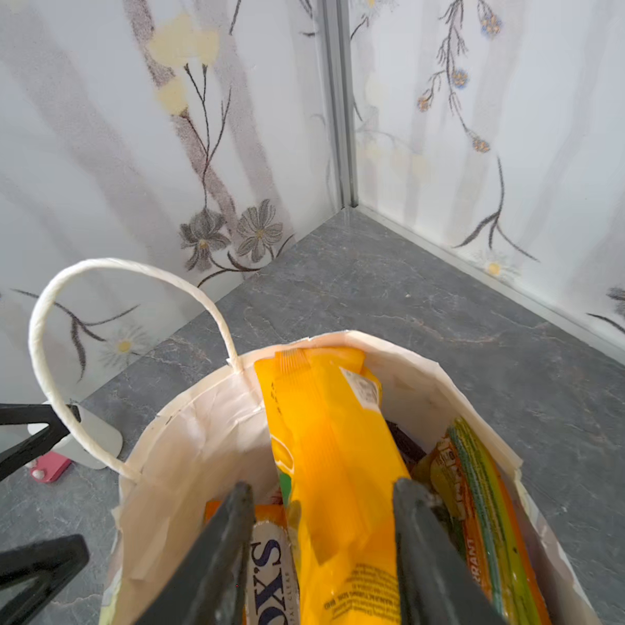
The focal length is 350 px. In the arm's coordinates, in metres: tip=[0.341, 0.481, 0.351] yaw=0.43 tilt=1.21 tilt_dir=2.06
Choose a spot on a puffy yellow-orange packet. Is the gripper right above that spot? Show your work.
Puffy yellow-orange packet: pixel (317, 380)
Going straight down, the gripper lands at: (368, 605)
Gap right in the image ≈ -0.006 m
Gap up in the image ≈ 0.066 m
Image right, in the arm's axes = (cos(yaw), sin(yaw)) = (cos(0.43), sin(0.43)) = (0.909, 0.417)
Image up, in the arm's axes = (-sin(yaw), cos(yaw)) = (-0.417, 0.909)
Move = gap right × image right + gap up × image up = -0.006 × (0.909, 0.417) + 0.066 × (-0.417, 0.909) = (-0.033, 0.057) m
Target = tip + move = (0.341, 0.481) + (-0.033, 0.057) = (0.308, 0.538) m
Length of the move = √((-0.033)² + 0.057²) = 0.066 m
Lined up (within 0.02 m)? 0.066 ≥ 0.02, so no
